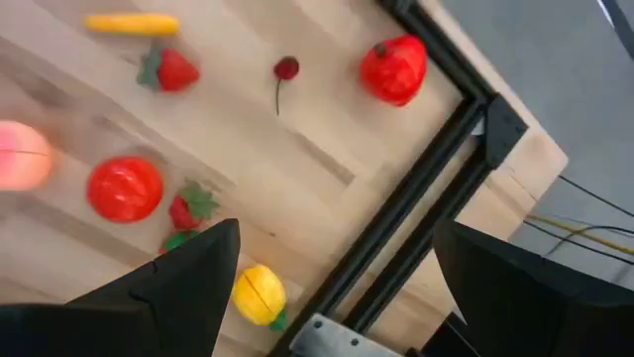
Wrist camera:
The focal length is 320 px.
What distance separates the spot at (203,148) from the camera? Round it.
29 cm
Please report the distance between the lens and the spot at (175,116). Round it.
28 cm
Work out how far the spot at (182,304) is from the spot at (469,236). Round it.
8 cm
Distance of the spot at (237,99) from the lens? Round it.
29 cm
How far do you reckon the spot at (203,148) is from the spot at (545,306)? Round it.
27 cm
